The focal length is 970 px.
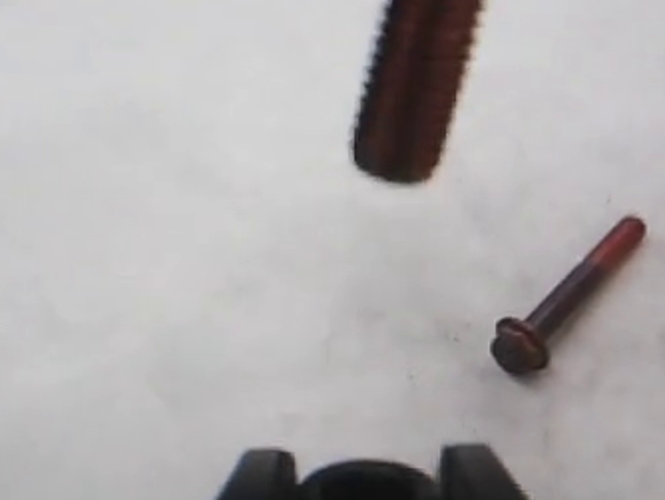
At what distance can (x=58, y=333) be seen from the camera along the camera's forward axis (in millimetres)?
360

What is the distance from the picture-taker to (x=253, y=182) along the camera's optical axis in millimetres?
391

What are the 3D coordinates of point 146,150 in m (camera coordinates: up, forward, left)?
(0.042, 0.413, 0.078)

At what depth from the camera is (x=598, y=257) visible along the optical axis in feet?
1.09

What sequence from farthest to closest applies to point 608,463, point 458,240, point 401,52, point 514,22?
point 514,22
point 458,240
point 608,463
point 401,52

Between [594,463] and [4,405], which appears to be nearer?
[594,463]

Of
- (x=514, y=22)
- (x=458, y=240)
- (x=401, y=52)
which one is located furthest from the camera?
(x=514, y=22)

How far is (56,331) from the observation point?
361 mm

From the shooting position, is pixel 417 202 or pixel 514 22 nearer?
pixel 417 202

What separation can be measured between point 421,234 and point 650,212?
8.3cm

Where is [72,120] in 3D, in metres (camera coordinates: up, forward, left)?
(0.057, 0.433, 0.114)

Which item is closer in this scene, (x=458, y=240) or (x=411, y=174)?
(x=411, y=174)

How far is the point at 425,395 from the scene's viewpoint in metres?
0.32

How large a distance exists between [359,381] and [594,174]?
12.2 cm

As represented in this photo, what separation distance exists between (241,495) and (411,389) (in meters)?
0.22

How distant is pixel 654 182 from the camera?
35.7cm

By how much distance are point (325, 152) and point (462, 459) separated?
291 millimetres

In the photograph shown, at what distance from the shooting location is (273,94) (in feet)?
1.38

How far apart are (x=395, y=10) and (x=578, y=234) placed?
27.3 centimetres

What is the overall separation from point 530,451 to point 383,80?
230 millimetres

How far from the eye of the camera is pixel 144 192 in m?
0.40

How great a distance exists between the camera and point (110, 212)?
395mm

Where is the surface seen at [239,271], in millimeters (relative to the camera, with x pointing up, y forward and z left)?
(-8, 364, 34)
